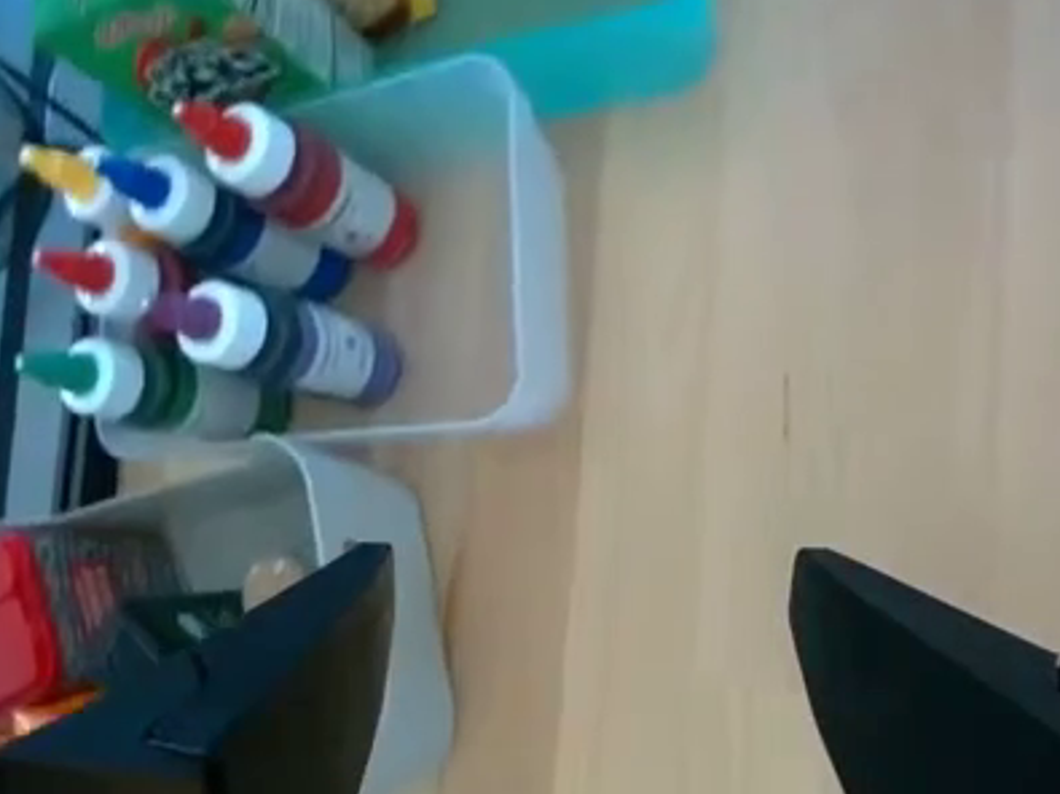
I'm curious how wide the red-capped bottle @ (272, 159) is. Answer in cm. 3.1 cm
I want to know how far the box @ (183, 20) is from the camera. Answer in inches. 11.6 in
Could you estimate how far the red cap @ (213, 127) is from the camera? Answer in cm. 27.5 cm
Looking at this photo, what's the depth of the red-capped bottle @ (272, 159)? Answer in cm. 28.8 cm
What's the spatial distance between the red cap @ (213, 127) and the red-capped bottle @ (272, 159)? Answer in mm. 21 mm
